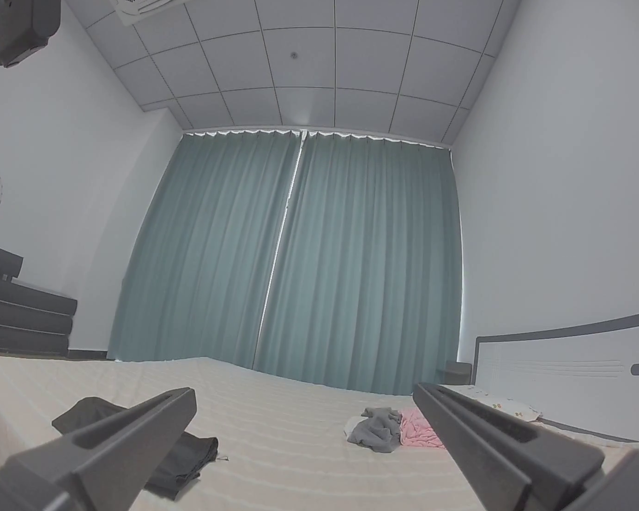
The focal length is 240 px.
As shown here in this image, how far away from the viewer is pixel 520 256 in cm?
124.0

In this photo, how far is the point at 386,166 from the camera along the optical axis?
2397 millimetres

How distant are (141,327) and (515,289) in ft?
10.190

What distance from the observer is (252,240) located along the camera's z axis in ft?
7.141

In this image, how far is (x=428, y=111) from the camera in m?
2.111

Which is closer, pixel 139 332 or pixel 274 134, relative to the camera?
pixel 139 332

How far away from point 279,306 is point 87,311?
6.186ft

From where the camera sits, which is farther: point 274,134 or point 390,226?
point 274,134

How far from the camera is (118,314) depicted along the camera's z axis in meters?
1.963

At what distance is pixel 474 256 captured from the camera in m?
1.825

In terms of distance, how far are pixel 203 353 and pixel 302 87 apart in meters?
2.665

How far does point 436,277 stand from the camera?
1998 millimetres

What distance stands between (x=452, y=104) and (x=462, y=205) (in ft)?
3.213

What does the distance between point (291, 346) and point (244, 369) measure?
0.471m

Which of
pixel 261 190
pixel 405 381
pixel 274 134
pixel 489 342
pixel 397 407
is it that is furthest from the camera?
pixel 274 134

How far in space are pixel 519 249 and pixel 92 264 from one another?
3384 mm

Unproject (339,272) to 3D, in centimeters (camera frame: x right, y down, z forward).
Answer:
(16.8, 14.0, 203.5)

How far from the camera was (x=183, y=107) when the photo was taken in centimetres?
233.3

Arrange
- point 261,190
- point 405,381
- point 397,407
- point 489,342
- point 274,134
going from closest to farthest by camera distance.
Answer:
1. point 397,407
2. point 489,342
3. point 405,381
4. point 261,190
5. point 274,134

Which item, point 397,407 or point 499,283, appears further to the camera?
point 499,283

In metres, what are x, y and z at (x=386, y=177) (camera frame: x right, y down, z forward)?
(0.678, -0.788, 2.352)

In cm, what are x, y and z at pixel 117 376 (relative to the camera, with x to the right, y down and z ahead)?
(-72.5, 43.1, 62.0)

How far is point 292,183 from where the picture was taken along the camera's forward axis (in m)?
2.354
